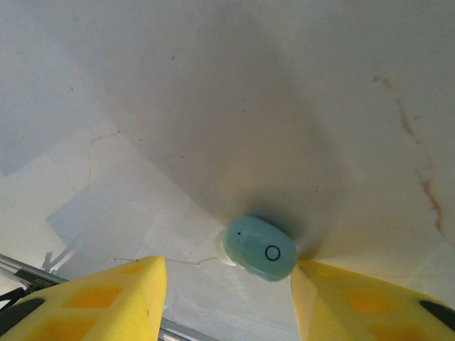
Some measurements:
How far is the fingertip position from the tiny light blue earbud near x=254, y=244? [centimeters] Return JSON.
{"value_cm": 2.2}
